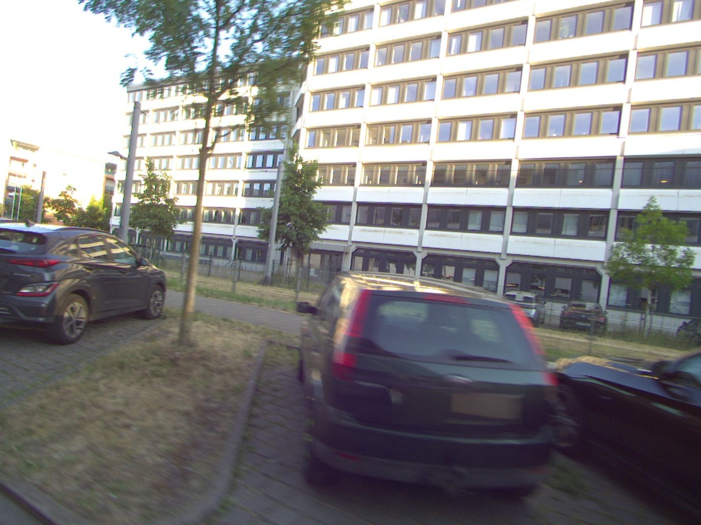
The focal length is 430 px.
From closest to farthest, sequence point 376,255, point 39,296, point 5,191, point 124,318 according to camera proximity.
point 39,296 < point 124,318 < point 376,255 < point 5,191

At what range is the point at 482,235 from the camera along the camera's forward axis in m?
31.2

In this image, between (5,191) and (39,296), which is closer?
(39,296)

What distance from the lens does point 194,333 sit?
7.01 metres

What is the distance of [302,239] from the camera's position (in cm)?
2637

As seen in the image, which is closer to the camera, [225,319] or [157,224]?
[225,319]

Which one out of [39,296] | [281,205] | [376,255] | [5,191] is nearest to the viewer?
[39,296]

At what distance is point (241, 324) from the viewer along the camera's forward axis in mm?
8407

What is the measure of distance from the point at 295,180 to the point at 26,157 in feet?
252

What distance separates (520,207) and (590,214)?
414cm

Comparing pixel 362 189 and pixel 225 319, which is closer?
pixel 225 319

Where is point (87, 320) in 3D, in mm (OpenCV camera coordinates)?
(-3822, 816, 6064)

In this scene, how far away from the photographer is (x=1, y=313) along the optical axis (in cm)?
500

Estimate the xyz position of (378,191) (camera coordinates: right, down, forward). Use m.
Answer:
(2.19, -5.46, 34.99)

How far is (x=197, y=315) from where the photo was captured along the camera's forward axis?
8.78 metres

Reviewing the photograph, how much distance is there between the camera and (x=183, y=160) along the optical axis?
5532 cm

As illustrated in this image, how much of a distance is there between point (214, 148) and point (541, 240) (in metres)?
27.7

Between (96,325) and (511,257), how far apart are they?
27.7 meters

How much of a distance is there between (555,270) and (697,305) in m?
7.43

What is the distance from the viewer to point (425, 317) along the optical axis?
2.71 m

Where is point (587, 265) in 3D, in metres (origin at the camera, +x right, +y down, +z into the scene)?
(14.88, 0.18, 28.14)

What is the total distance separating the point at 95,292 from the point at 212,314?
3312mm

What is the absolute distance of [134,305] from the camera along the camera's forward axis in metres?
7.50
